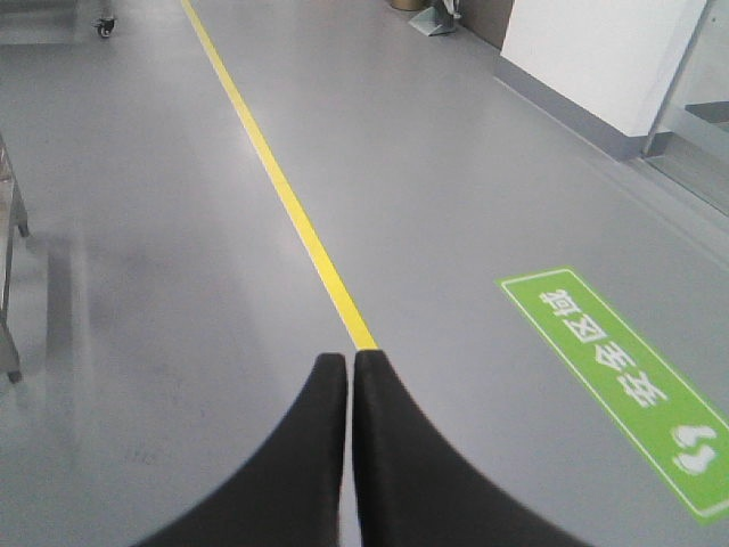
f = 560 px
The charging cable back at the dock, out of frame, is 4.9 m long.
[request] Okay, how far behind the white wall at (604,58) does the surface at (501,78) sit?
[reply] About 2.0 feet
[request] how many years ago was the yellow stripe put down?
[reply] Can't tell from the photo
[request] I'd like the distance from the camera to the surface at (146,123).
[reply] About 7.4 feet
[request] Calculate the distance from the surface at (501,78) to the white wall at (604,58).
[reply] About 2.2 feet
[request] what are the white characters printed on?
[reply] The green floor marking
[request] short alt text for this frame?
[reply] Grey floor with yellow line and green sign
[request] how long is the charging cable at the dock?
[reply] The charging cable is 4.9 m long.
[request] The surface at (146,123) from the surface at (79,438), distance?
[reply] About 4.8 feet
